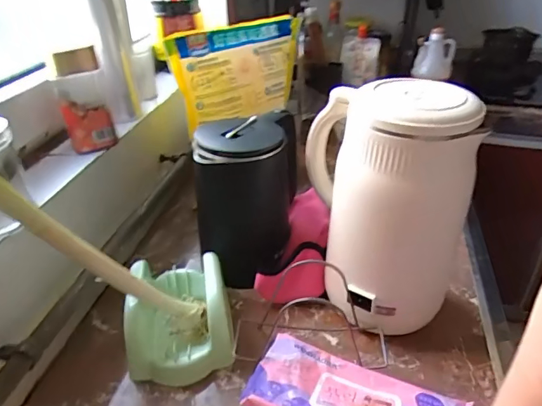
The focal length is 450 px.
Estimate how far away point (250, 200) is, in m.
0.61
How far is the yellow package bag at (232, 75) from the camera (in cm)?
79.5
